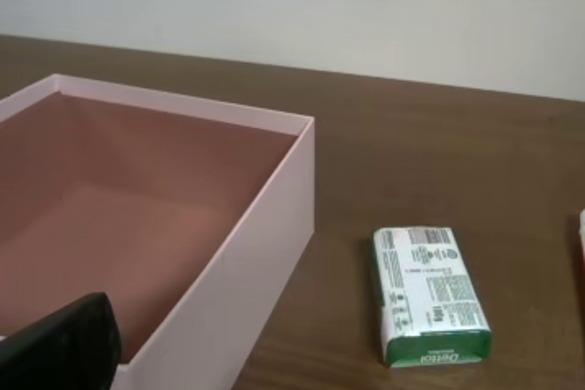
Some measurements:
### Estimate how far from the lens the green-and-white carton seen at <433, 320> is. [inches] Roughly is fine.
11 inches

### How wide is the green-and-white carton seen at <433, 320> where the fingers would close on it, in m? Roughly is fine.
0.05 metres

